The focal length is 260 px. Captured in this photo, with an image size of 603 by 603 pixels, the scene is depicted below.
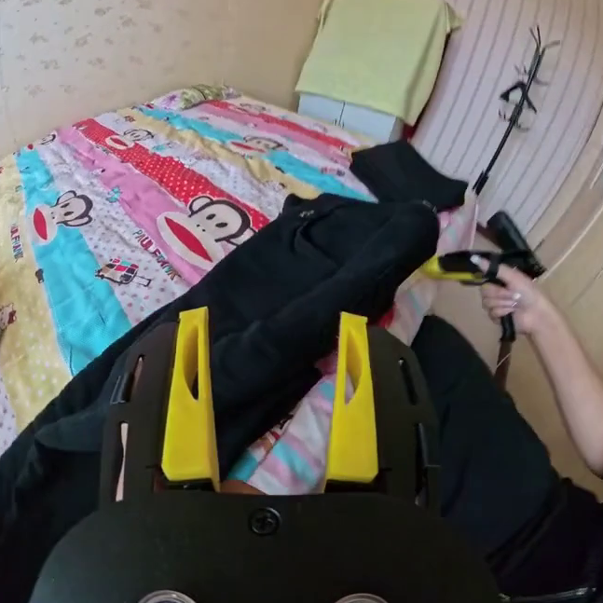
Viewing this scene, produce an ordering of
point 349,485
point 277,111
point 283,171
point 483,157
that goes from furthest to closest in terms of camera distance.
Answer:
1. point 483,157
2. point 277,111
3. point 283,171
4. point 349,485

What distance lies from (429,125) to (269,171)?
222.7 cm

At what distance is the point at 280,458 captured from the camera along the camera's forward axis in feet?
0.856

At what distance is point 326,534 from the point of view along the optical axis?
4.1 centimetres

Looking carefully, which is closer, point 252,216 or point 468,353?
point 468,353

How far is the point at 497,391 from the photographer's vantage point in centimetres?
37.3

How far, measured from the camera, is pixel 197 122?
3.169ft

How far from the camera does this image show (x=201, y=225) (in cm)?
50.9

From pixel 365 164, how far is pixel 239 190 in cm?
44.4

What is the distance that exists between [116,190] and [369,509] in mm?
780

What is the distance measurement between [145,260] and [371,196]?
640 mm

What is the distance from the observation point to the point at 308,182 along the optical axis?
28.87 inches

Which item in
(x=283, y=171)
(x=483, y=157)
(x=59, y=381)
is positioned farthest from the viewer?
(x=483, y=157)

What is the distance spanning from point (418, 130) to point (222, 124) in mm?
2037

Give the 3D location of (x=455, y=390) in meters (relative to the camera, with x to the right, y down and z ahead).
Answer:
(0.267, 0.146, 0.395)

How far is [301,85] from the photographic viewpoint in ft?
6.086

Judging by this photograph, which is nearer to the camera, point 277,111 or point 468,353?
point 468,353

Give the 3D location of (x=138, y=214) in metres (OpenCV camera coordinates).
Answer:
(-0.360, -0.201, 0.502)

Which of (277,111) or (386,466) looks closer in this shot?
(386,466)

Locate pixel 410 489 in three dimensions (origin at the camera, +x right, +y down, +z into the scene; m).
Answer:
(0.030, 0.049, 0.056)

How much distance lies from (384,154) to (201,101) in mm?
1087

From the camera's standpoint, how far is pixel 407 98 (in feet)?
5.272

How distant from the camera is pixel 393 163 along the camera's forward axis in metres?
0.774
